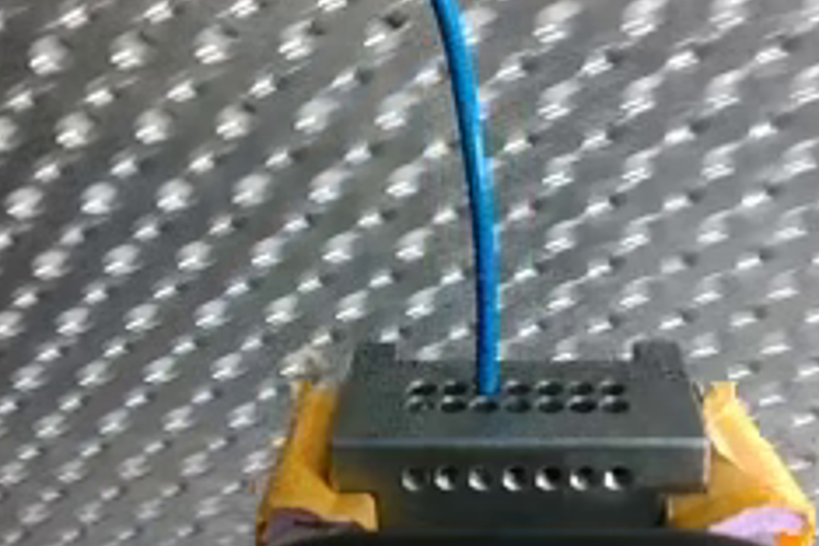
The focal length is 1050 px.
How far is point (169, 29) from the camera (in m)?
0.246
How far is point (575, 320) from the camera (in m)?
0.296
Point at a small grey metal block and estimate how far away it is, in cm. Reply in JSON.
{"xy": [561, 453], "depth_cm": 11.5}
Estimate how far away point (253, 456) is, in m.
0.333
